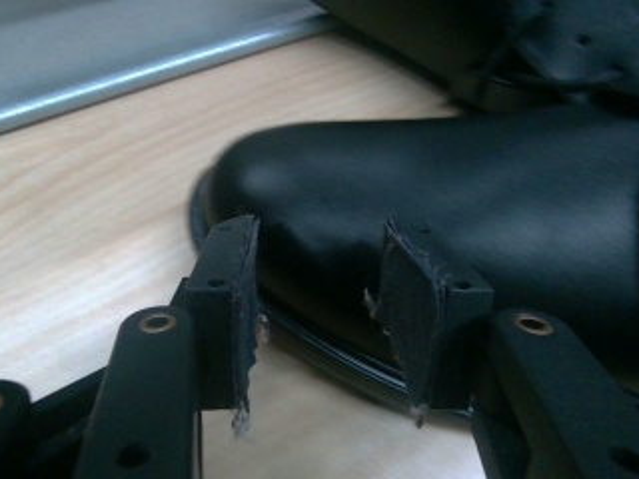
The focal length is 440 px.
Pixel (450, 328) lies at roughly 77 mm from the camera.
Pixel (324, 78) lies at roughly 238 mm from the camera.
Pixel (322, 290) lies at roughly 127 mm from the camera.
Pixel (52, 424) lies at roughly 60 mm from the camera.
